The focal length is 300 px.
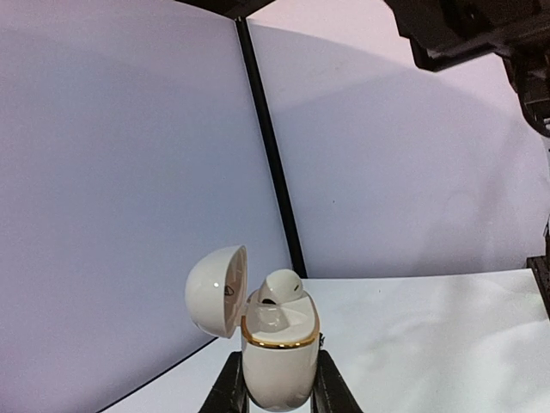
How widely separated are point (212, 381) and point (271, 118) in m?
0.78

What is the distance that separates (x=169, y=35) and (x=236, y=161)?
410 mm

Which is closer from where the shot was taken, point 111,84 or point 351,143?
point 111,84

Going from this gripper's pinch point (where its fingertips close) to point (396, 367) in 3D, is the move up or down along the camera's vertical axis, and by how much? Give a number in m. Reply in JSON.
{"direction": "down", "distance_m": 0.208}

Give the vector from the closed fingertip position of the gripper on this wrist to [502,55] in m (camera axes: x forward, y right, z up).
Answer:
(0.003, 0.108, 0.126)

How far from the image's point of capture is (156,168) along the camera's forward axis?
0.64m

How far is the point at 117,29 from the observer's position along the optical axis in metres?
0.55

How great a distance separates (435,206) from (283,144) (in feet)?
1.66

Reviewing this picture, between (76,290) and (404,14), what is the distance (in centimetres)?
60.7

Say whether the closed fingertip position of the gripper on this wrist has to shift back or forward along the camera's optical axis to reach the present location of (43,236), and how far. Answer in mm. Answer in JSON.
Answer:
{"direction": "forward", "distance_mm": 333}

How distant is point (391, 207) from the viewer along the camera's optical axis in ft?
2.56

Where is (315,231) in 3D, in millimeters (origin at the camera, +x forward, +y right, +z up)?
(947, 153, -75)

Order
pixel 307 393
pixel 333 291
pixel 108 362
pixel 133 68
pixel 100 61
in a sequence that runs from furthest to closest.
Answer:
pixel 333 291 → pixel 133 68 → pixel 100 61 → pixel 108 362 → pixel 307 393

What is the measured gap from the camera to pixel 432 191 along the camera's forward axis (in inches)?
27.53

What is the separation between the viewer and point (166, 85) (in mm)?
664

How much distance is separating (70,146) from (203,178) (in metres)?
0.35

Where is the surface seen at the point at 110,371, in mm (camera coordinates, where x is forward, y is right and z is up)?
(484, -326, -337)

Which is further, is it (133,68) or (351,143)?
(351,143)

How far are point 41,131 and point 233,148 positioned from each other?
523mm

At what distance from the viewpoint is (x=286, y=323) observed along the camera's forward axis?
84 millimetres

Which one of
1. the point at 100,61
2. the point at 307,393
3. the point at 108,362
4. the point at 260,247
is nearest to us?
the point at 307,393

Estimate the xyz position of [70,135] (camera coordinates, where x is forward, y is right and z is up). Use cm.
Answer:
(47.5, -38.8, 14.1)

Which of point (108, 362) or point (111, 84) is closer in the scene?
point (108, 362)

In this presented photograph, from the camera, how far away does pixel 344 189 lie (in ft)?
2.80

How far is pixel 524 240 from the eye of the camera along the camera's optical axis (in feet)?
1.84

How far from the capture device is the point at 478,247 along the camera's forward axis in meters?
0.65

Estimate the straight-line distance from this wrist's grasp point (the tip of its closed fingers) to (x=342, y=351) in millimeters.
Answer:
477
